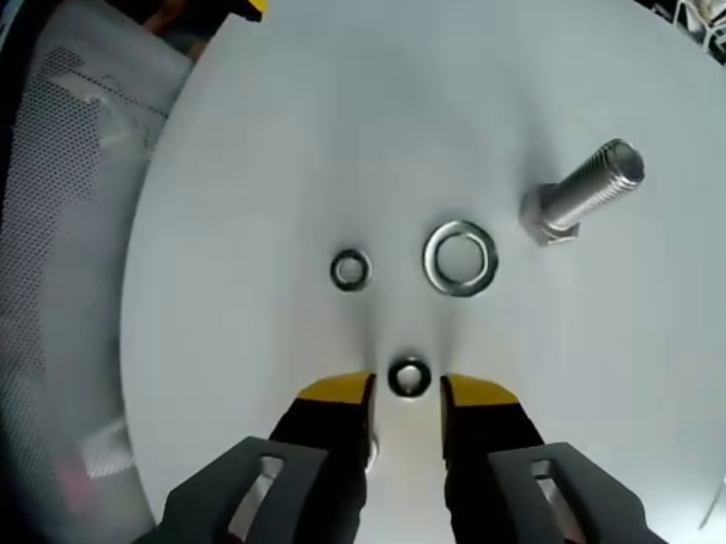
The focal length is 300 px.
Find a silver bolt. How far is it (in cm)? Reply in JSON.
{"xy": [554, 210], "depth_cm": 11.6}
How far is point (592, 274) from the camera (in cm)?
13.1
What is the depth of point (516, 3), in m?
0.181
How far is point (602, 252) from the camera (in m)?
0.133
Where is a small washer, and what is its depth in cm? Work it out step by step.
Location: (457, 229)
Edges: (460, 221), (460, 296)
Span in the image = 296 - 221 = 75 px
True span ~ 3.4 cm
Depth = focal length * true span / span in the image = 300 * 3.4 / 75 = 13.6 cm
